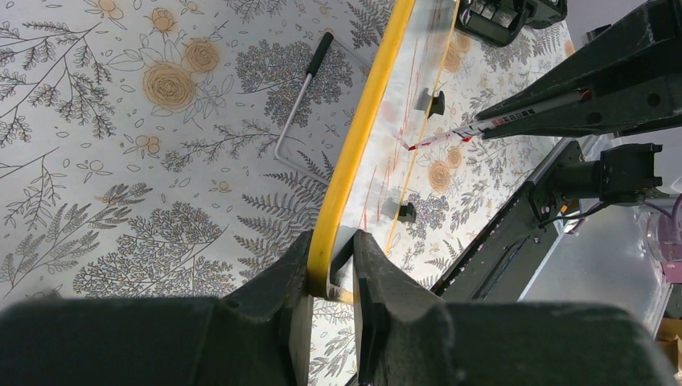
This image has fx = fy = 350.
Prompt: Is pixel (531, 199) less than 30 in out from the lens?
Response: Yes.

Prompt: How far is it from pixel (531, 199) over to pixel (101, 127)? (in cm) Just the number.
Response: 57.6

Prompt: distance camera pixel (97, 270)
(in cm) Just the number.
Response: 25.3

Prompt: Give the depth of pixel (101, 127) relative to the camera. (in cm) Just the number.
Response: 25.9

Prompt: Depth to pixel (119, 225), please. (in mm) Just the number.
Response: 262

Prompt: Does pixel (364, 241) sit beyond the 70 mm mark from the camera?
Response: Yes.

